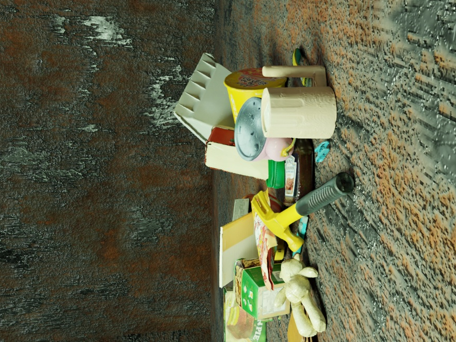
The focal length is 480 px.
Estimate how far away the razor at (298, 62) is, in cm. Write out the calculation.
Edges: (295, 48), (309, 86)
True size across the view ≈ 7.5 cm
Size in pixels = √((309 - 295)² + (86 - 48)²) = 40 px
Distance from the camera = focal length × true size / size in pixels = 480 × 7.5 / 40 = 90.0 cm
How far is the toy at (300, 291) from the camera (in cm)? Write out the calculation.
Edges: (296, 256), (309, 337)
True size across the view ≈ 14.5 cm
Size in pixels = √((309 - 296)² + (337 - 256)²) = 82 px
Distance from the camera = focal length × true size / size in pixels = 480 × 14.5 / 82 = 84.9 cm
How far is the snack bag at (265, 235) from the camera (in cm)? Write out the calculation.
Edges: (255, 195), (273, 290)
True size across the view ≈ 20.3 cm
Size in pixels = √((273 - 255)² + (290 - 195)²) = 97 px
Distance from the camera = focal length × true size / size in pixels = 480 × 20.3 / 97 = 100.5 cm
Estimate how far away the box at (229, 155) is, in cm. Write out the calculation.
Edges: (205, 148), (268, 162)
True size across the view ≈ 14.5 cm
Size in pixels = √((268 - 205)² + (162 - 148)²) = 65 px
Distance from the camera = focal length × true size / size in pixels = 480 × 14.5 / 65 = 107.1 cm
